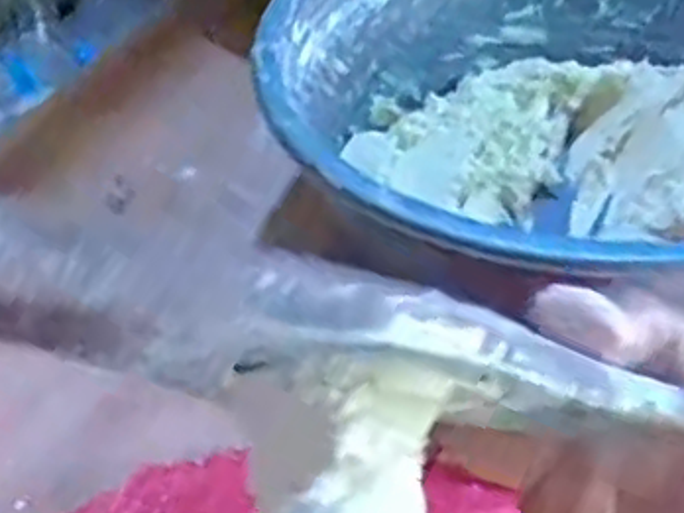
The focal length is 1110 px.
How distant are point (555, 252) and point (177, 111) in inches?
17.86

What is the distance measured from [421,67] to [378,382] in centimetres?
68.0

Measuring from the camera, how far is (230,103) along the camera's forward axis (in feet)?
3.043

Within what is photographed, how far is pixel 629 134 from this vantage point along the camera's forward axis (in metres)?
0.844

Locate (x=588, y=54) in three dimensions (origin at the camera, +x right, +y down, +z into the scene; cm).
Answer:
(19.8, -16.1, 88.5)

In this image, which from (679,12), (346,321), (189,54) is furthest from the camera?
(189,54)

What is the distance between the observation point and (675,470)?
0.345 metres

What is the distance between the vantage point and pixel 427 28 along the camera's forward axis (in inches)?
34.13

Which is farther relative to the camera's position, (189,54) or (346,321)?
(189,54)

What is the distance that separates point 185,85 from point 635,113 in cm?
36.2

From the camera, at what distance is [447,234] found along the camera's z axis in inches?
22.04

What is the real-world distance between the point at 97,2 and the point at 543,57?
1.742 feet

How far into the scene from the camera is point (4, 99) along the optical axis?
3.497ft

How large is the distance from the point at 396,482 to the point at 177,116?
0.715 metres

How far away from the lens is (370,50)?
839 millimetres

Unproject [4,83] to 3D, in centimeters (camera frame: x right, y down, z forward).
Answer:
(-30.8, -15.8, 106.5)

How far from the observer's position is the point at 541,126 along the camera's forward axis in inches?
33.88

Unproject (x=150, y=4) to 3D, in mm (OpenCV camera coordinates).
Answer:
(-203, -269, 1232)

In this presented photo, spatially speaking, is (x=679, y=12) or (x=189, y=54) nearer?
(x=679, y=12)

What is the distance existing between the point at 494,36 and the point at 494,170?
0.468ft

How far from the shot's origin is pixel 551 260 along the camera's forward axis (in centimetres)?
53.6

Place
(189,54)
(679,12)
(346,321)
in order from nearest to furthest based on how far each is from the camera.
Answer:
(346,321), (679,12), (189,54)
